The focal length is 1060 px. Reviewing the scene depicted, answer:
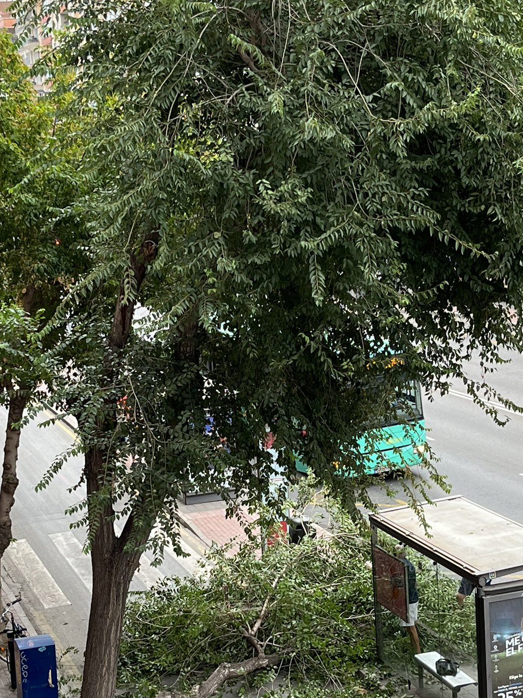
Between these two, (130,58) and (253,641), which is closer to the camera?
(130,58)

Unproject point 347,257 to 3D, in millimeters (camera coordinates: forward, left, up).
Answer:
(7987, -646, 685)

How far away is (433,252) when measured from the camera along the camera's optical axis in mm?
8656

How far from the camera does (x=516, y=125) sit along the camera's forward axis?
8.06 meters

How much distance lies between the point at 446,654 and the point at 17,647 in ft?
15.6

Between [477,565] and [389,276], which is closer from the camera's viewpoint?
[389,276]

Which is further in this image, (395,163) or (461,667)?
(461,667)

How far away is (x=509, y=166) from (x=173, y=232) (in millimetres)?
2981

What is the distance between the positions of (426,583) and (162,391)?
5.93 metres

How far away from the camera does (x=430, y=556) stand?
11.1 m

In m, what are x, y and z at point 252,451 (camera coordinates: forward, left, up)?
(9.25, 0.08, -0.90)

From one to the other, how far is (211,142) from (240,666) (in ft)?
21.0

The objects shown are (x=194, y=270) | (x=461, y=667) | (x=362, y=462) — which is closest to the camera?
(x=194, y=270)

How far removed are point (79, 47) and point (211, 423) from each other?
3.44 m

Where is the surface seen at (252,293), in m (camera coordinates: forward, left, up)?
(8.27, 0.07, 0.43)

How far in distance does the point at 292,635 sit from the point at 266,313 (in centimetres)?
543

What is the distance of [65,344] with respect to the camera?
9.54m

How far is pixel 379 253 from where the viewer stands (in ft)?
25.6

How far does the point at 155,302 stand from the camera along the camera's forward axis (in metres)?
9.05

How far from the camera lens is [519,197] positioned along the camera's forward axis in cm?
807

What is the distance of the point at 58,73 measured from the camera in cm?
1053

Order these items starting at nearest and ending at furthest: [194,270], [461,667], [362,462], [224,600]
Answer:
[194,270], [362,462], [461,667], [224,600]

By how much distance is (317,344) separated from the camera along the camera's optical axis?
8.54 meters
